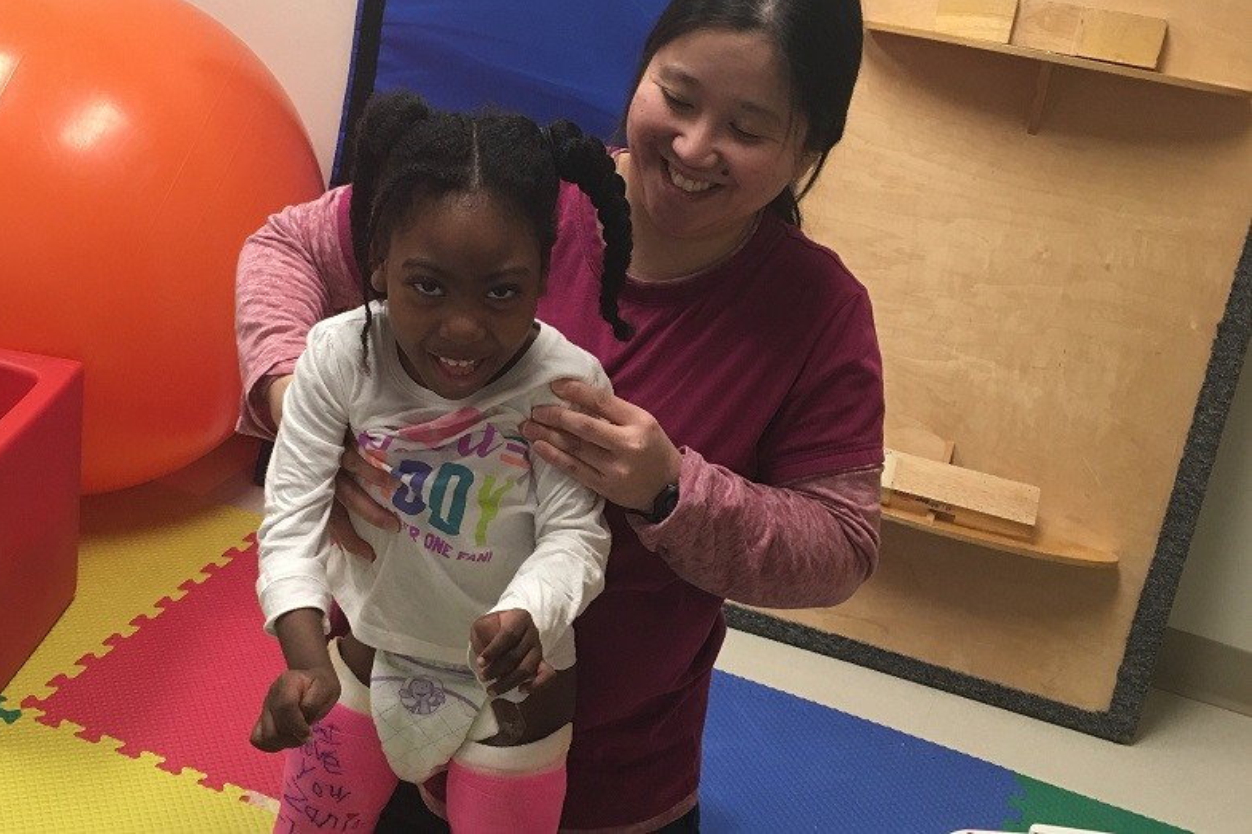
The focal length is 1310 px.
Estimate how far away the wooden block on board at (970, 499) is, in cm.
240.0
